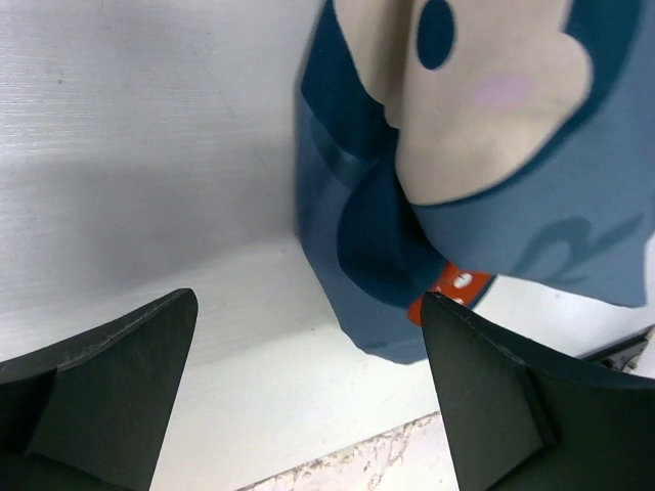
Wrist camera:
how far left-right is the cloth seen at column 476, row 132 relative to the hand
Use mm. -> From here, 53 millimeters right.
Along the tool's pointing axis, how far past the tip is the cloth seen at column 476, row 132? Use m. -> The cloth seen at column 476, row 132 is 0.026 meters ahead.
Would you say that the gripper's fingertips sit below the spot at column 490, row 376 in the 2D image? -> No.
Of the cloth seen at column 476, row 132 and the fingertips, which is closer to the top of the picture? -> The cloth seen at column 476, row 132 is nearer the top of the picture than the fingertips.
